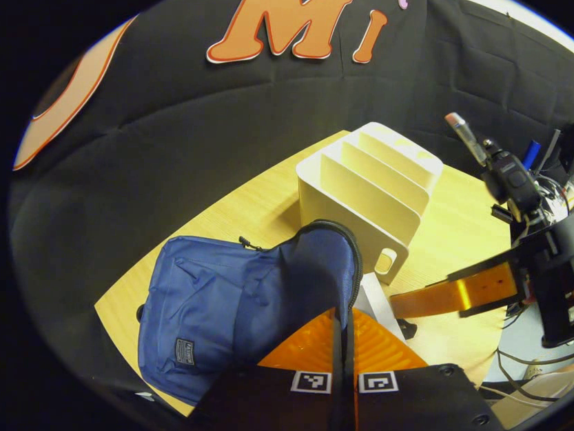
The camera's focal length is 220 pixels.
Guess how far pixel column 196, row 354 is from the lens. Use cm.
23.3

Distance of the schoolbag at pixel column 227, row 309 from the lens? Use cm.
29.7

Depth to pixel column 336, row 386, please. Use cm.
5.7

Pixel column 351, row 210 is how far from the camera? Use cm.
32.5

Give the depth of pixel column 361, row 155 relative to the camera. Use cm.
44.1

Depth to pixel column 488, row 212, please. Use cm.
50.9

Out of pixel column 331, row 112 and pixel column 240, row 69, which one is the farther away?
pixel column 331, row 112

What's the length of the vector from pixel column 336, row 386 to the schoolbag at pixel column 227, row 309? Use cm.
27.7

